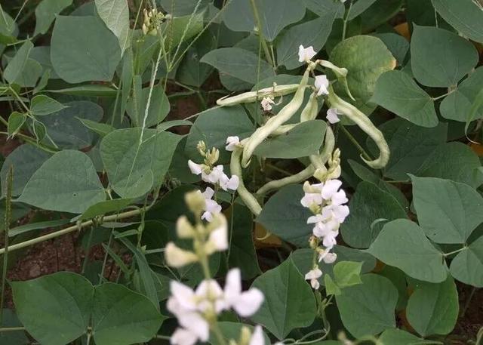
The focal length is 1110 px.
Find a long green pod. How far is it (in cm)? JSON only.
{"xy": [275, 121], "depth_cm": 99.1}
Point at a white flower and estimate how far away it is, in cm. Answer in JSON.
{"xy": [240, 297], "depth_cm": 58.7}
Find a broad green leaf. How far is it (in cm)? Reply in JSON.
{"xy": [64, 183], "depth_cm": 96.7}
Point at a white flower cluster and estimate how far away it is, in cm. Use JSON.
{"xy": [324, 214], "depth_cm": 86.2}
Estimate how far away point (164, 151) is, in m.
0.963
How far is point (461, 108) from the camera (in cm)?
102.7
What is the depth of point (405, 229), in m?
0.921
